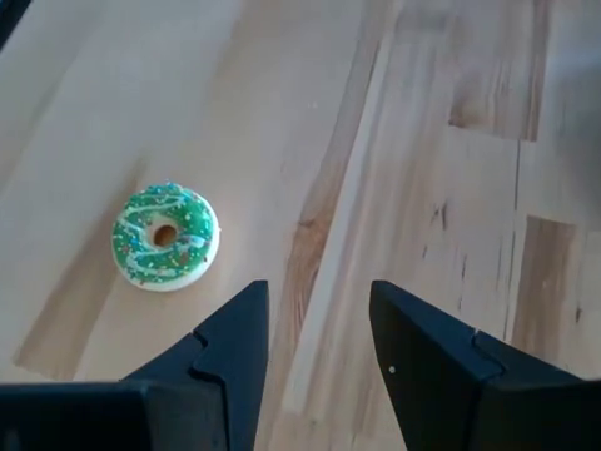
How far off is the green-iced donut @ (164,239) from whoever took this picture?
19.2 cm
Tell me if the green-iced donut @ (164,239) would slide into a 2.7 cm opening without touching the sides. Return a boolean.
false
